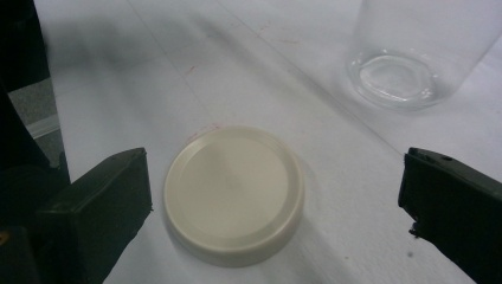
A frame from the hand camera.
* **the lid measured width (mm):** 77
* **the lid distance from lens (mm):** 144
